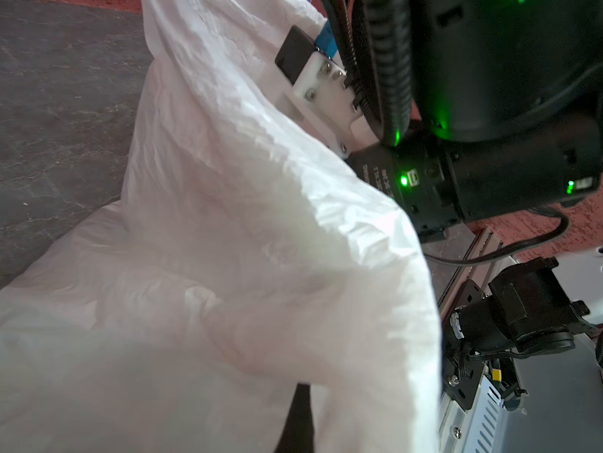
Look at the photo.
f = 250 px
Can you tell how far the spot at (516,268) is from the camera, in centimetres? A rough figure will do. about 28 centimetres
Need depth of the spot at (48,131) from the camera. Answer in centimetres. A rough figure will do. about 30 centimetres
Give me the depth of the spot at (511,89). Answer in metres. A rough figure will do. about 0.07 metres
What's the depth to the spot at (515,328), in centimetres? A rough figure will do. about 26 centimetres
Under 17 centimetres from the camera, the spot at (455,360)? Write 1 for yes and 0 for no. 0
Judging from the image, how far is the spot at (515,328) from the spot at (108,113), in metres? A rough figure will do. about 0.54 metres
